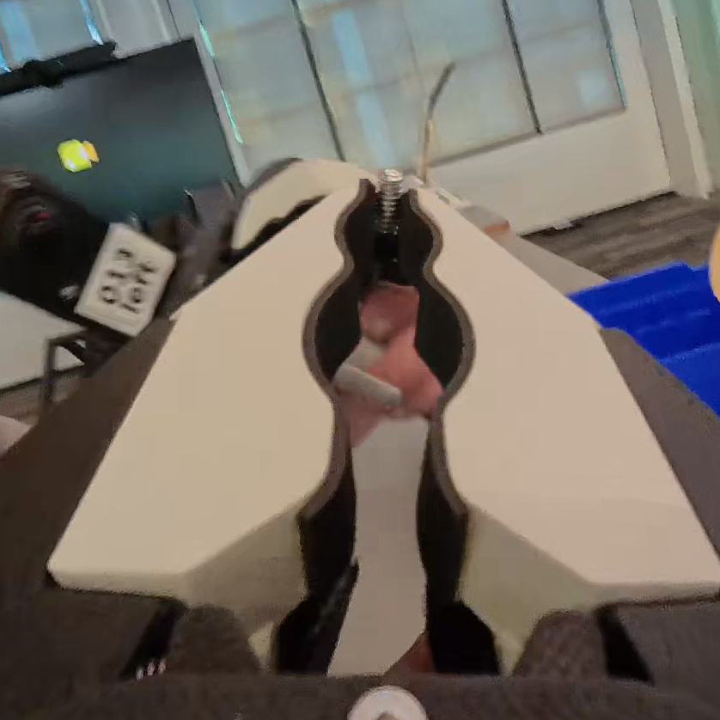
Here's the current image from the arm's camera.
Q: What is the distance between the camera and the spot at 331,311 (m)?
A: 0.101 meters
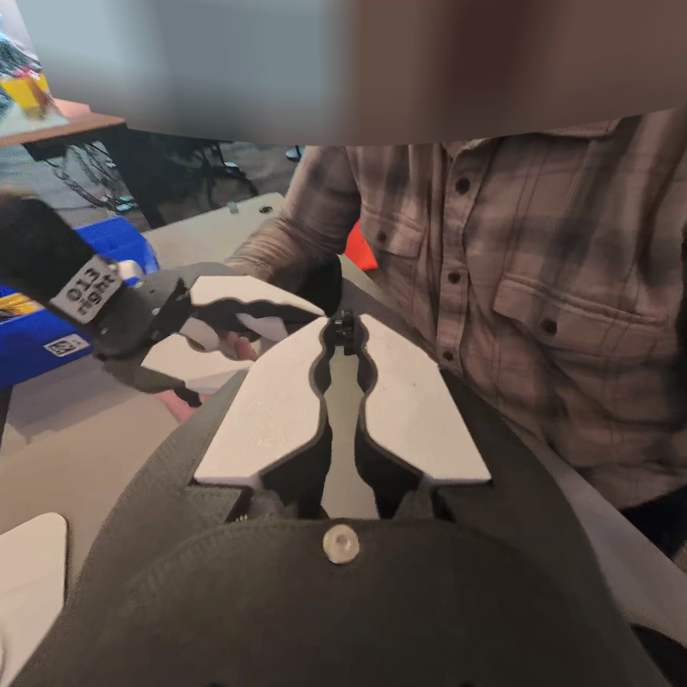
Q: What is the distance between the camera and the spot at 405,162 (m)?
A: 0.299 meters
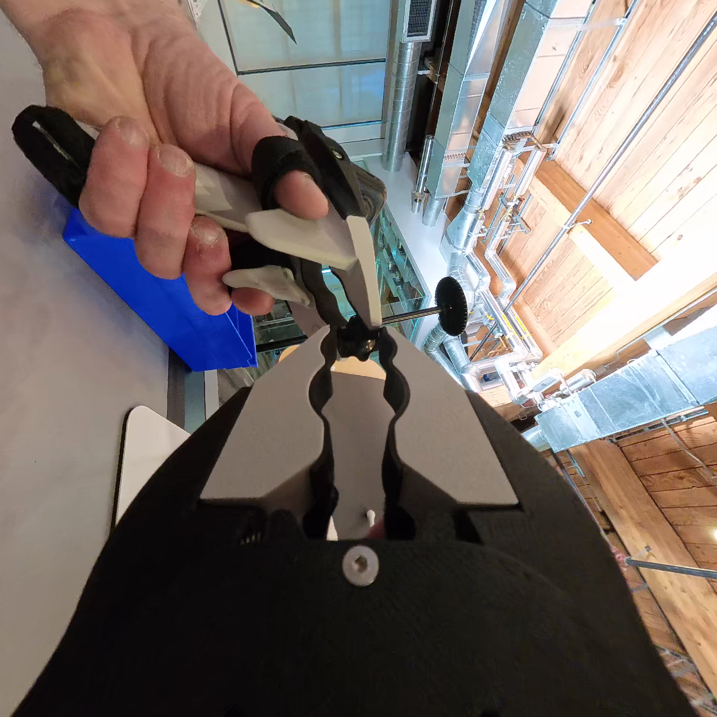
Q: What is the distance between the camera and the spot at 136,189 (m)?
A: 0.124 meters
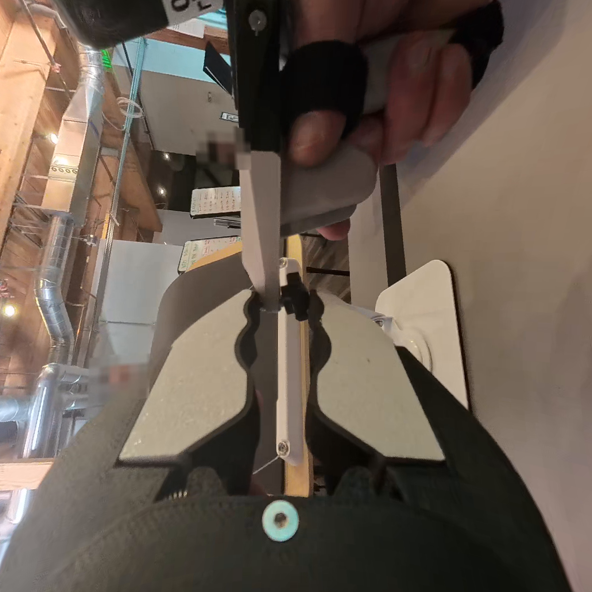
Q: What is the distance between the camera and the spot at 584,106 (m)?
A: 0.221 meters
